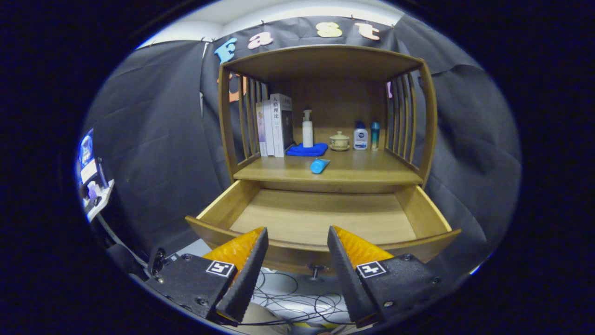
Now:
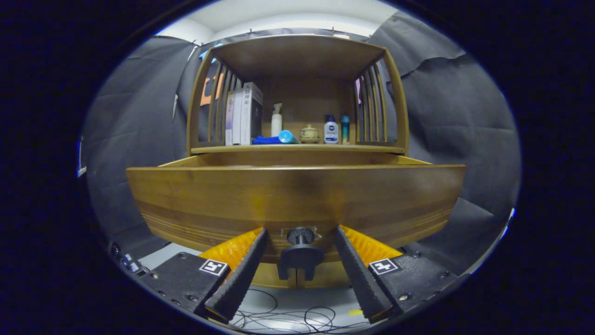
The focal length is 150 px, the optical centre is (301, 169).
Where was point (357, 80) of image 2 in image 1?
[388, 83]
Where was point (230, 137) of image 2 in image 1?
[265, 149]
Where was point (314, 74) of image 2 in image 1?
[342, 77]
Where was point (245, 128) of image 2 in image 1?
[278, 142]
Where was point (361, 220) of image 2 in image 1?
hidden
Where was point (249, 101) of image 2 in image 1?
[278, 115]
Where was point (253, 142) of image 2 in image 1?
[286, 154]
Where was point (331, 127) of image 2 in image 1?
[360, 134]
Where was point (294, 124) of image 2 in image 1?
[325, 130]
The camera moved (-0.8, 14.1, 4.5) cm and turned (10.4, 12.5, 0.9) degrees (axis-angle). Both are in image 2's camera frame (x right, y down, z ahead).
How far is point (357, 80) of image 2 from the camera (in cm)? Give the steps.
Match in image 1: (388, 83)
Lens distortion: too large to triangulate
Depth by eye ≈ 52.1 cm
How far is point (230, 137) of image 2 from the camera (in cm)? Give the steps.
Match in image 1: (265, 149)
Lens distortion: too large to triangulate
Depth by eye ≈ 47.4 cm
